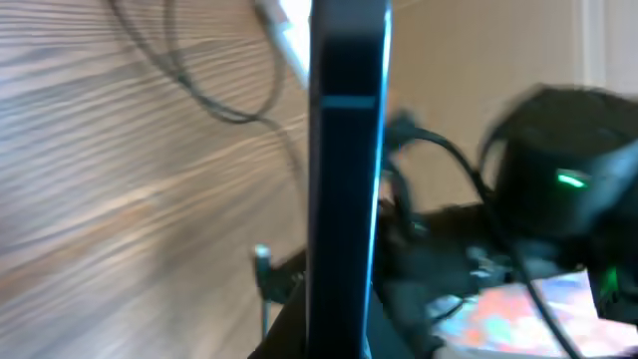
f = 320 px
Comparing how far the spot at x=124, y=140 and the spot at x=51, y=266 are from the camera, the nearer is the spot at x=51, y=266.
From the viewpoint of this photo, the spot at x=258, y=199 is 41 cm away.
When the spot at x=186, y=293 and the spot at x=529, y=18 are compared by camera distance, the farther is the spot at x=529, y=18.
